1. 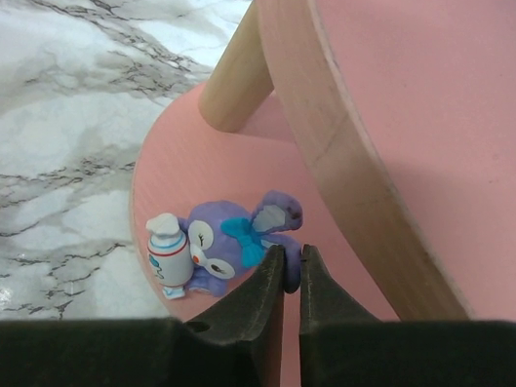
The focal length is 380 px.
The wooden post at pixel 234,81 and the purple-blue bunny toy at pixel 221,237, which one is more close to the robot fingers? purple-blue bunny toy
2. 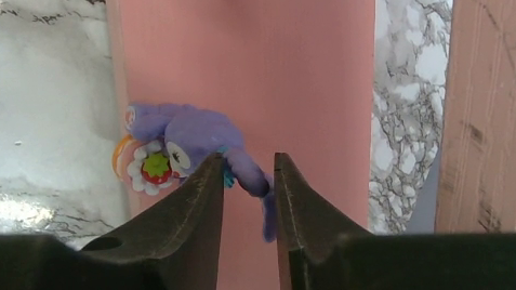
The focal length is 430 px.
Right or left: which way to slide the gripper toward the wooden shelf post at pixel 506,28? right
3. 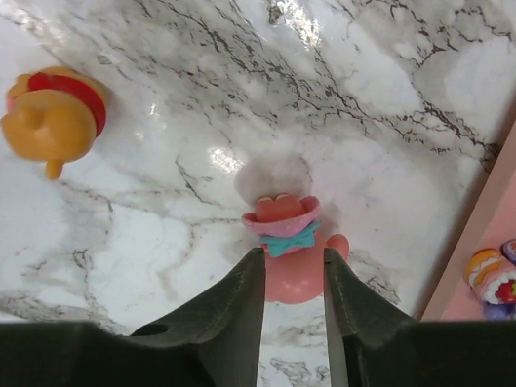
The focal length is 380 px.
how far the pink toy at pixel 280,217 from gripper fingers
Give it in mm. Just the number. 37
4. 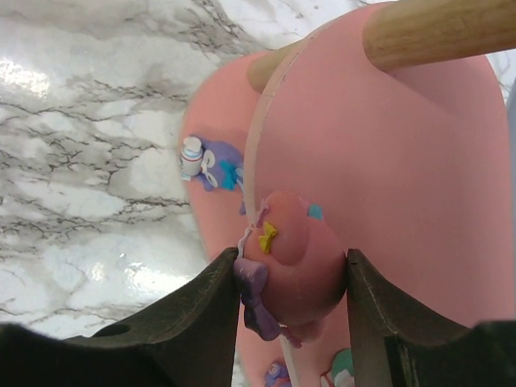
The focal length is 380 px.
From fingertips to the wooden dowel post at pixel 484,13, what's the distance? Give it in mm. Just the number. 109
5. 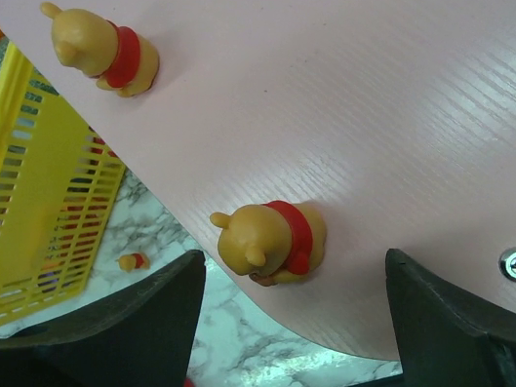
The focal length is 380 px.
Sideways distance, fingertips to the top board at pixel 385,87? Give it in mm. right by 37
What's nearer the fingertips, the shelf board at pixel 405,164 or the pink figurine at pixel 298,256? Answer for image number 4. pink figurine
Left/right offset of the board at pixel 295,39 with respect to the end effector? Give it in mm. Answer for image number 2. right by 25
